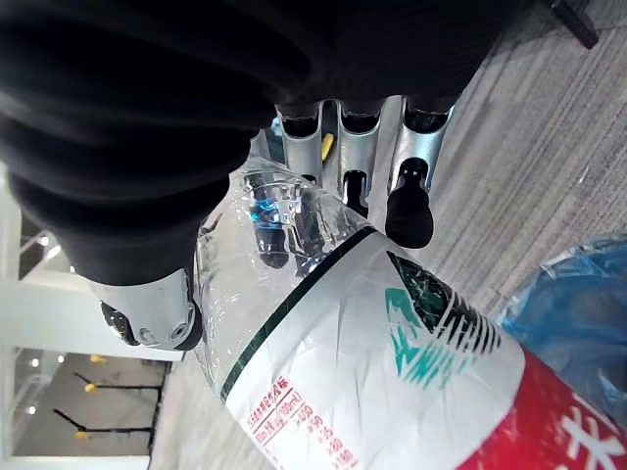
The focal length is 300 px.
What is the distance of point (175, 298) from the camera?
0.08 m

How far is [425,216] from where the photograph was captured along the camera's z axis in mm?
124

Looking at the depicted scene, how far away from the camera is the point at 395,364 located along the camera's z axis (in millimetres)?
73

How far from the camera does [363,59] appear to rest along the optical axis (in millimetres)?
65

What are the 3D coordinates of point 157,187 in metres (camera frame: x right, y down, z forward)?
(-0.026, -0.011, 0.053)

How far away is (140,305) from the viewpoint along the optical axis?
0.254 feet

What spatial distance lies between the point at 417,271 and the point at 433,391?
0.103 feet

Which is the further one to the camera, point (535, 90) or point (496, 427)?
point (535, 90)

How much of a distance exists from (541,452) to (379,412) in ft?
0.11

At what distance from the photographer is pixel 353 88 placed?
0.251 ft

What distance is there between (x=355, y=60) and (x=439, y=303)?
0.209 ft

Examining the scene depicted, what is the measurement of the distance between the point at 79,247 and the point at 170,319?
0.03 metres

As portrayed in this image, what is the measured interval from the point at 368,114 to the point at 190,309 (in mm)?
104

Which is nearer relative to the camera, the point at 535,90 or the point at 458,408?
the point at 458,408

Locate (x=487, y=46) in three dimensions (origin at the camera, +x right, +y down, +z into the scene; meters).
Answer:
(0.045, -0.050, 0.073)

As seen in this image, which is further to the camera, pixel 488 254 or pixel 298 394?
pixel 488 254

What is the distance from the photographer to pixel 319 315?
79 millimetres

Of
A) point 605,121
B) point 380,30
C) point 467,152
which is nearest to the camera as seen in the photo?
point 380,30

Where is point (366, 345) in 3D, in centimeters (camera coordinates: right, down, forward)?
(1.6, 2.5, 7.6)

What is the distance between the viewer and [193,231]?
2.71 inches

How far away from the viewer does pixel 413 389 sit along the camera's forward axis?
0.07 m

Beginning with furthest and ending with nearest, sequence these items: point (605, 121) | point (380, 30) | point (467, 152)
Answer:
point (467, 152)
point (605, 121)
point (380, 30)

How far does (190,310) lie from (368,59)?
81mm
